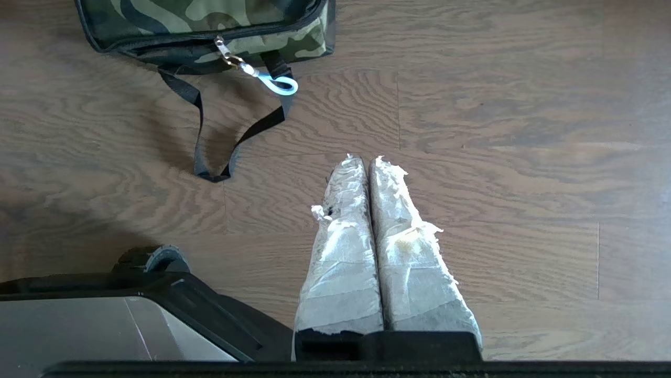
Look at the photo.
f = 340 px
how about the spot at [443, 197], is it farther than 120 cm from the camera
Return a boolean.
False
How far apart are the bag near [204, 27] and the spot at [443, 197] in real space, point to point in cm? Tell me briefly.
Straight line: 42.3 cm.
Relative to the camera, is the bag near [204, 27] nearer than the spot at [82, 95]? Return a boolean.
True
